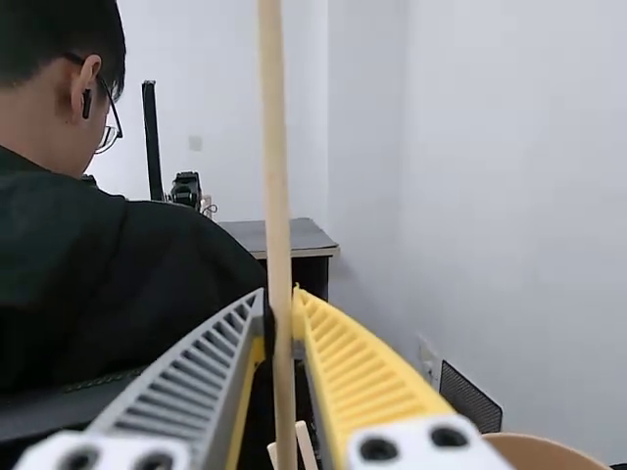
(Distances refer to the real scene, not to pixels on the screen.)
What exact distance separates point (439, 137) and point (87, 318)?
2.983 feet

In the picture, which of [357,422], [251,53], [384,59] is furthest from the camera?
[251,53]

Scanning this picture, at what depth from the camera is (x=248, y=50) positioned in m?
1.50

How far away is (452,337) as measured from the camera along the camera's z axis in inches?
43.68

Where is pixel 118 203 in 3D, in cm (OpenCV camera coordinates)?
(-19.6, -3.2, 44.6)

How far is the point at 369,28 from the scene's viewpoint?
4.191ft

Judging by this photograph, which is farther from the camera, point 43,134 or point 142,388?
point 43,134

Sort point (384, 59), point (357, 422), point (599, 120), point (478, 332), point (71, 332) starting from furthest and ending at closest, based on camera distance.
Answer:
point (384, 59)
point (478, 332)
point (599, 120)
point (71, 332)
point (357, 422)

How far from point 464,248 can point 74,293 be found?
0.85 meters

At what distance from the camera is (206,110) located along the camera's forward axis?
155.9cm

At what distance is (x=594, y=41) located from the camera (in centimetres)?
68.8

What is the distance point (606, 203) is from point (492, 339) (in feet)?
1.31

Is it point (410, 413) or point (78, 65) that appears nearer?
point (410, 413)

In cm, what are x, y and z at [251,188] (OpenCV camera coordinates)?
(-22.5, -17.0, 160.6)

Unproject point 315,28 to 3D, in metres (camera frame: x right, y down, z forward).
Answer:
(0.009, -0.656, 1.411)

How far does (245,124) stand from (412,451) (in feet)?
5.14

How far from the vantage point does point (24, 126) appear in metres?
0.46

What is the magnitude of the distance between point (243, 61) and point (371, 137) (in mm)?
537

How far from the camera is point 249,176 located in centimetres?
159.8

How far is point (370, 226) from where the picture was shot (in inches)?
55.12

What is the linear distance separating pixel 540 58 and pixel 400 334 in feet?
2.79

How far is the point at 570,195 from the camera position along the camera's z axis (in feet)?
2.47

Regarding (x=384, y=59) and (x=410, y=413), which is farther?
(x=384, y=59)
